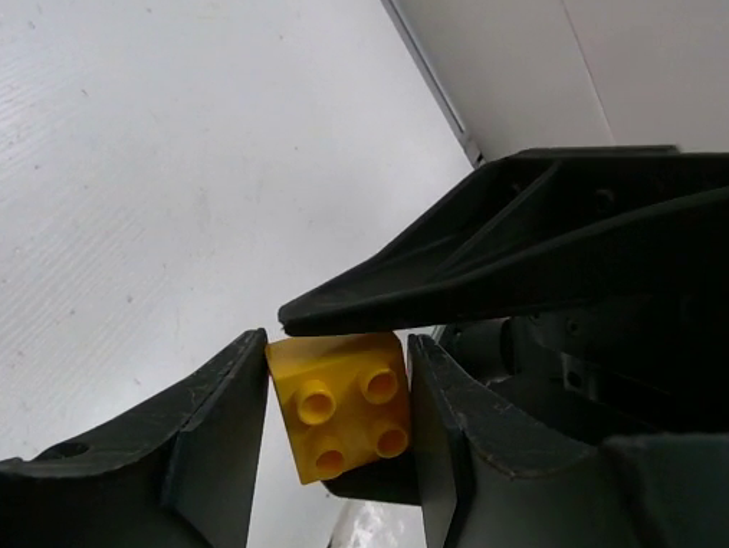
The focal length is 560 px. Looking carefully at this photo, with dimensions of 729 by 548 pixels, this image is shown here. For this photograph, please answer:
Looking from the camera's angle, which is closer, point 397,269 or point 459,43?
point 397,269

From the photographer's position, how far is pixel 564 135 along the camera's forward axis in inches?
28.09

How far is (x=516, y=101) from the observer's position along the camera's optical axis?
708 mm

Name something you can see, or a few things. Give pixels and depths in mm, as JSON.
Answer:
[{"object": "yellow lego", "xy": [340, 413], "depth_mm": 132}]

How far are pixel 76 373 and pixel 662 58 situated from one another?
0.638 meters

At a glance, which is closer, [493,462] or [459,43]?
[493,462]

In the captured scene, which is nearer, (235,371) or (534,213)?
(235,371)

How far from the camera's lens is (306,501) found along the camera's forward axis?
419 mm

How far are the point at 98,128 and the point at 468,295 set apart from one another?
12.25 inches

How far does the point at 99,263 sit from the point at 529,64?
0.546 metres

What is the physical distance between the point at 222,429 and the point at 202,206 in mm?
314

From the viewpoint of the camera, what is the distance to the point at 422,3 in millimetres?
674

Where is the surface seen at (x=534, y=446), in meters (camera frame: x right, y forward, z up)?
(0.022, 0.073, -0.023)

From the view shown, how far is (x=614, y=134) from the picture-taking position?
685 mm

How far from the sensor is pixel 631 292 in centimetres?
11.0

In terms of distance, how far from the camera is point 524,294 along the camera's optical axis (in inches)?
4.58

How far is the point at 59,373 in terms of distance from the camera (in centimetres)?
30.6

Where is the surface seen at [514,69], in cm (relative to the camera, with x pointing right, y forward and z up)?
(18.0, 68.4, 24.7)
